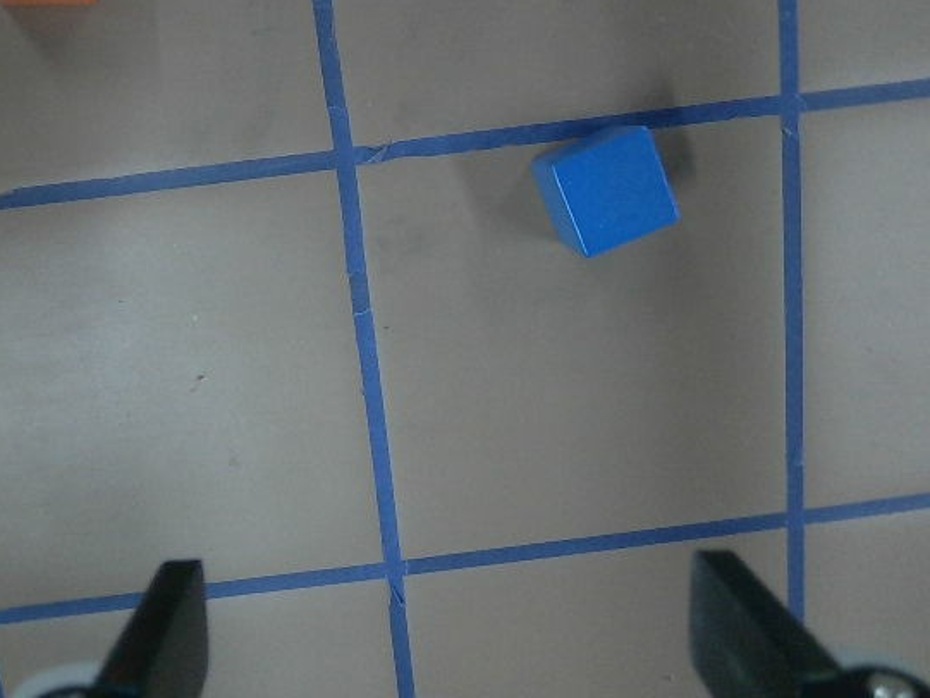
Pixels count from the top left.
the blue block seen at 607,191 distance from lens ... 14.9 in
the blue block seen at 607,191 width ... 2.3 in
